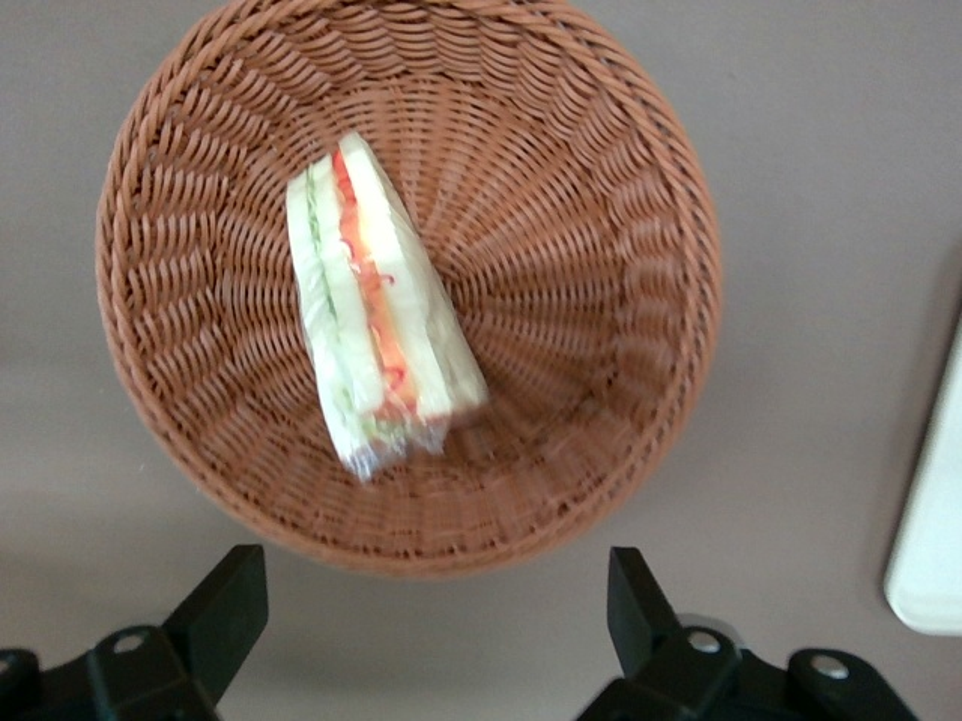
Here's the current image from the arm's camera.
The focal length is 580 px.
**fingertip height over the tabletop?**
7.2 in

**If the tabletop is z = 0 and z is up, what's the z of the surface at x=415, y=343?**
4.3 in

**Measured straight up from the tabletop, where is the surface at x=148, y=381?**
2.0 in

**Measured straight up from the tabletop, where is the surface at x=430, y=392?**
4.8 in

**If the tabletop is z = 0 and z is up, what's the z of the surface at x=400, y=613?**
0.0 in

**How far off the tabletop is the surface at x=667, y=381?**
2.1 in

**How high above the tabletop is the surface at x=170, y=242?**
1.3 in

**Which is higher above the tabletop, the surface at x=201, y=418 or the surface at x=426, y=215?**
The surface at x=201, y=418

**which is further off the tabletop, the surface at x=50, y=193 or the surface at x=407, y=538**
The surface at x=407, y=538

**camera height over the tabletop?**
12.8 in

